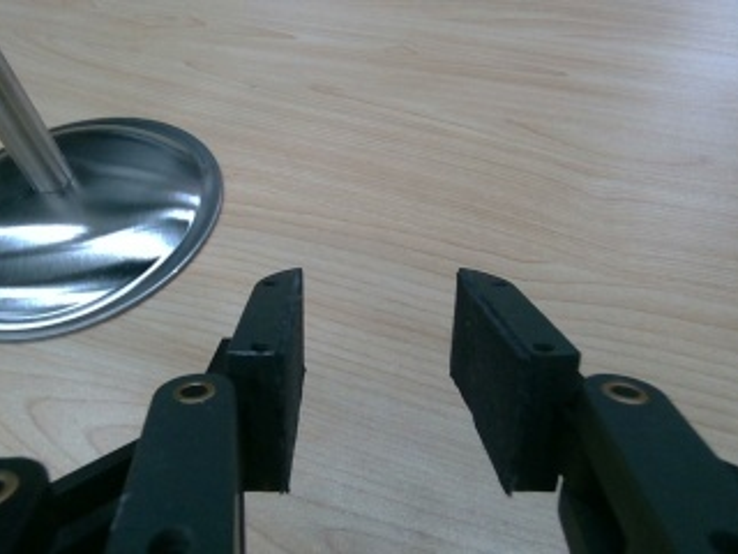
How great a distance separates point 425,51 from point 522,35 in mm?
67

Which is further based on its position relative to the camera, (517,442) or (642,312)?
(642,312)

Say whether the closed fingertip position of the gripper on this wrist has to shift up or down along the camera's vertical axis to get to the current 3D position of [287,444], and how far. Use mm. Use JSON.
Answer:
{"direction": "down", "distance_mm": 20}

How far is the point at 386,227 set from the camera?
22.8cm

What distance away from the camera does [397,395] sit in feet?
0.585

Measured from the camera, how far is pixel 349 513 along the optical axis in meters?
0.154

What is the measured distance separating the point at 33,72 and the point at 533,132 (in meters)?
0.317

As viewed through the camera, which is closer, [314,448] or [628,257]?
[314,448]

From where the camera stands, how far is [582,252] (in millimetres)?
219

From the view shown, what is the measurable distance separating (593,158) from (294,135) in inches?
6.08

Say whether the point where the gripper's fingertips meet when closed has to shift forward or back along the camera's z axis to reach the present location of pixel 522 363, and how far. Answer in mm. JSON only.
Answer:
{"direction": "back", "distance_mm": 39}

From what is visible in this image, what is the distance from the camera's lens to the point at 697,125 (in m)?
0.273

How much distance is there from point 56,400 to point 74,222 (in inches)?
3.30

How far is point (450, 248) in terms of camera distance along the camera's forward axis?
0.221m

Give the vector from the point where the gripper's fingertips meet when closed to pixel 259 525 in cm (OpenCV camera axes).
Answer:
(-3.5, 7.0, 3.9)

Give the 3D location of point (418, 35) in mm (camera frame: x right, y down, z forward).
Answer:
(33, -160, 335)

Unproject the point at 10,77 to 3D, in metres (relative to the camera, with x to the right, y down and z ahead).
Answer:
(-0.138, -0.077, 0.183)

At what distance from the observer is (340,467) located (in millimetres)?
163

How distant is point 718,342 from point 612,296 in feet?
0.126

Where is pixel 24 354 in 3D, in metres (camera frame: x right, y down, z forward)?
(-0.135, 0.030, 0.187)

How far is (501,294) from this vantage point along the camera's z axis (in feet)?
0.301

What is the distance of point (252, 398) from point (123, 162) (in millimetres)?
216

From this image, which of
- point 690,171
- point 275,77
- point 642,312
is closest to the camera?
point 642,312

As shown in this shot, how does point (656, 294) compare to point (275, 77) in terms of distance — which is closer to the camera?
point (656, 294)

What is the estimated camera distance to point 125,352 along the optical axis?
0.616 ft

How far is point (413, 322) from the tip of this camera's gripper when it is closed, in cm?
8.7

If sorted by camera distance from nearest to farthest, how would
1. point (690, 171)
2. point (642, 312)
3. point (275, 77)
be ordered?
point (642, 312) → point (690, 171) → point (275, 77)
